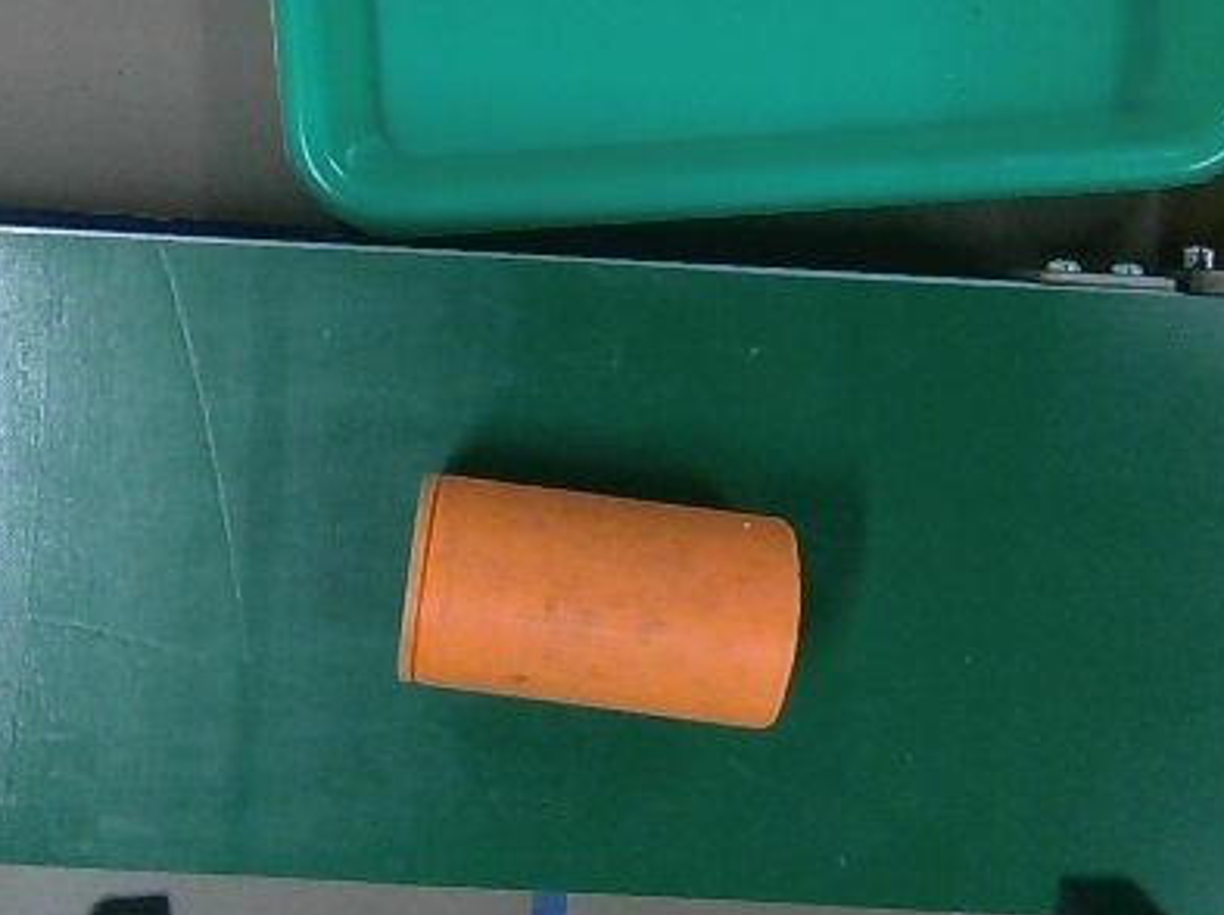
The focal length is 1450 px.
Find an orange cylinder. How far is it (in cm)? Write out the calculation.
Pixel: (571, 599)
Opposite edges: (408, 576), (794, 627)
Span in pixels = √((794 − 408)² + (627 − 576)²) = 389 px
Real span ≈ 8.2 cm
Depth = focal length × real span / span in pixels = 1450 × 8.2 / 389 = 30.6 cm
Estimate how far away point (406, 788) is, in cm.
34.3
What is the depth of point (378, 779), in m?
0.34
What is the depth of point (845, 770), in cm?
34.3
